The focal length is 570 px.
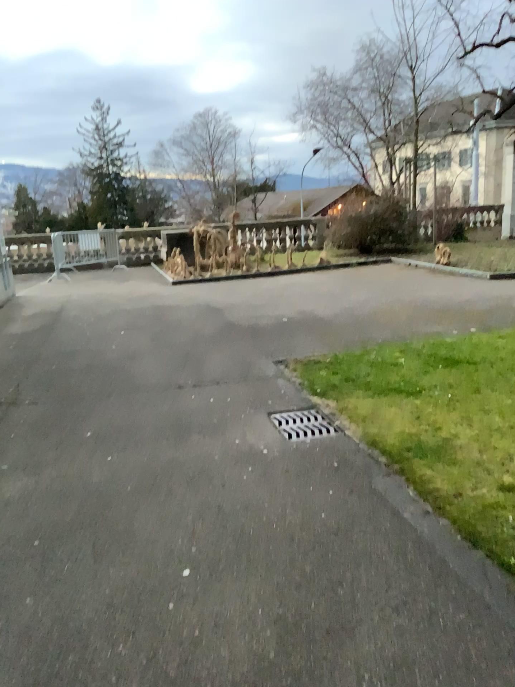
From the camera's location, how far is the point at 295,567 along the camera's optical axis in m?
2.44

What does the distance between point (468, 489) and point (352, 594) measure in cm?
101

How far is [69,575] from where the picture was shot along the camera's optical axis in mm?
2446

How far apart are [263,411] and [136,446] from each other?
1.02m

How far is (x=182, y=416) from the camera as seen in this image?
426 centimetres

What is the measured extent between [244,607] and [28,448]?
215 centimetres

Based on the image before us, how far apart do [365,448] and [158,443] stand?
4.41 feet

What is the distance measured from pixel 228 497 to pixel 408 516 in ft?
3.04

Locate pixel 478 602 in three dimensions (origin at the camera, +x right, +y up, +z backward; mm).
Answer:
(835, -977, -2175)

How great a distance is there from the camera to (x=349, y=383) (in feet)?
15.6

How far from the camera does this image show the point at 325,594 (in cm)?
226

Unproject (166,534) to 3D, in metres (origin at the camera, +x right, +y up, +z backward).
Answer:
(-0.43, -0.91, -2.72)

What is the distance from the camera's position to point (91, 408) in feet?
14.6

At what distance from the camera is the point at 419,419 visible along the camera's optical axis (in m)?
3.89

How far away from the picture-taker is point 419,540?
258 cm

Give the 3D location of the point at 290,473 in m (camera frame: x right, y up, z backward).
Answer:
(0.19, -0.74, -3.29)

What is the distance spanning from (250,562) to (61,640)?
80 cm

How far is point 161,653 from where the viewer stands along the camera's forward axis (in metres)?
2.00
